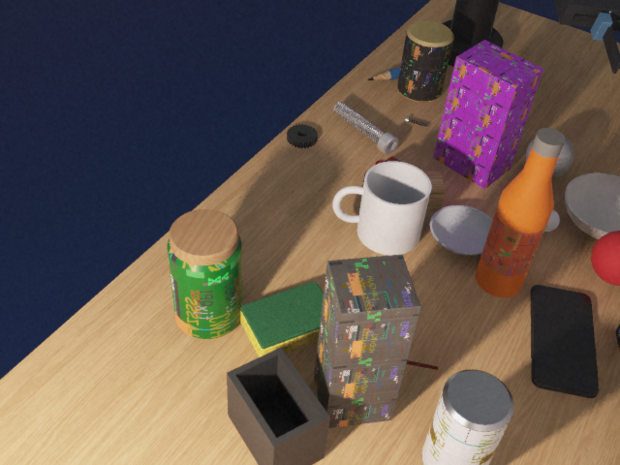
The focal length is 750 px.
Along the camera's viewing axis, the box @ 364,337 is 68.4 cm out.
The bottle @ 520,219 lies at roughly 84.2 cm from the camera.
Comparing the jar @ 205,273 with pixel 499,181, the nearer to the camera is the jar @ 205,273.
